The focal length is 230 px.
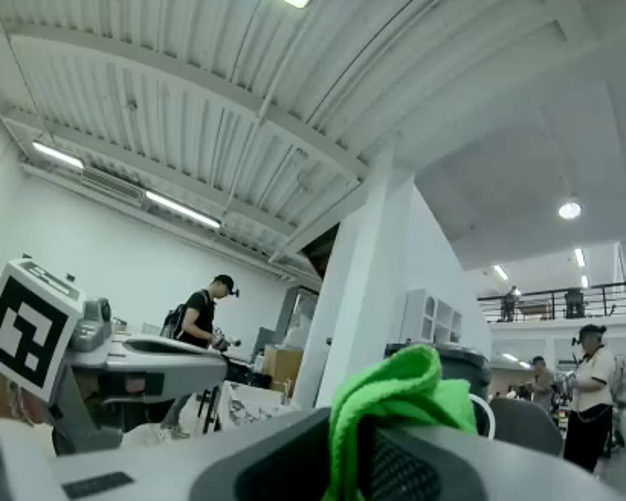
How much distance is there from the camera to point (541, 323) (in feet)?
11.548

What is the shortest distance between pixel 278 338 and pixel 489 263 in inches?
228.50

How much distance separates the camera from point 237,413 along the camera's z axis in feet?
3.216

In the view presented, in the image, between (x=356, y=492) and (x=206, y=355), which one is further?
(x=206, y=355)

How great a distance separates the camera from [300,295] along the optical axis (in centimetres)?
295.9

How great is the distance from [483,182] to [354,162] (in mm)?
3352

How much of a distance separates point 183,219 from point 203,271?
1.013 meters

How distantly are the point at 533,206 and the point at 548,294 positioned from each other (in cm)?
226.1

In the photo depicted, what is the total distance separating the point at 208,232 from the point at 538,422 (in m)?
4.723

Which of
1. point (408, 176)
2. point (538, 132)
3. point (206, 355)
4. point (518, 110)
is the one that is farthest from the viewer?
point (538, 132)

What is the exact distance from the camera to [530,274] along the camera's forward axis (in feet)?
14.193

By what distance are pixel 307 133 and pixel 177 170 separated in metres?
2.047

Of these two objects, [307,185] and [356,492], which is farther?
[307,185]

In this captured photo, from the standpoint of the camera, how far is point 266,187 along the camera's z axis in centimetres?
285.1

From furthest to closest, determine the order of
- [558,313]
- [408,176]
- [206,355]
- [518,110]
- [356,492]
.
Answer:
[558,313]
[408,176]
[518,110]
[206,355]
[356,492]

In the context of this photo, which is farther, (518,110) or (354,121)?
(354,121)

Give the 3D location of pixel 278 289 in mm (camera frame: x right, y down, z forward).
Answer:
(-670, 733, 4404)

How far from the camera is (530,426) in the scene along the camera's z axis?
521mm

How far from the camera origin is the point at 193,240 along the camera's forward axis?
12.980ft

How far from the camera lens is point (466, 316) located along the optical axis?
293.3 cm

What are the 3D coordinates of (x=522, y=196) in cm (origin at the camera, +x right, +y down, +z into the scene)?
(404.3, -129.6, 351.0)

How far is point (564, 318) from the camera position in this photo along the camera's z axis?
3.158 metres

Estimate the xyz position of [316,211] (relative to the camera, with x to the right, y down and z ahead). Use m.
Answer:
(0.040, -0.460, 2.765)
